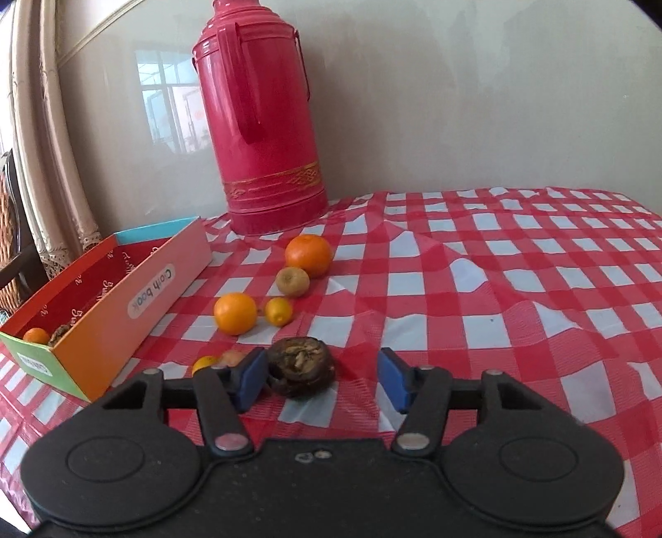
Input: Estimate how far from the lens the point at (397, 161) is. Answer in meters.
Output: The estimated depth of the point at (397, 161) from the camera is 0.454 m.
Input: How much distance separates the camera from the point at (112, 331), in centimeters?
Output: The distance from the camera to the point at (112, 331) is 19.5 cm.
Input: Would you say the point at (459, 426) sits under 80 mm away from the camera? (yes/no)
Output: No.
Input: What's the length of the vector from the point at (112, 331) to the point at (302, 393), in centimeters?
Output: As the crow flies, the point at (112, 331) to the point at (302, 393) is 15.7 cm.
